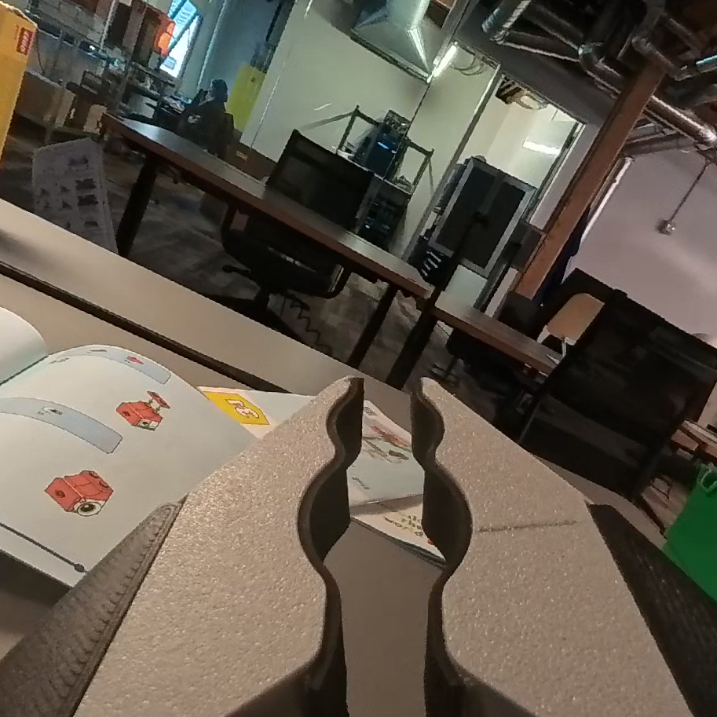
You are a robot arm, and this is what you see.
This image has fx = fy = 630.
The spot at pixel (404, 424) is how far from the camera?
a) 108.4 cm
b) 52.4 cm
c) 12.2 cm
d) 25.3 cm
b) 52.4 cm
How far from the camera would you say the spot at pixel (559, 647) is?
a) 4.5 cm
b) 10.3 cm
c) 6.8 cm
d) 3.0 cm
c) 6.8 cm
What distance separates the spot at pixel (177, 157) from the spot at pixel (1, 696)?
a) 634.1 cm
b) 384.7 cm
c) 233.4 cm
c) 233.4 cm
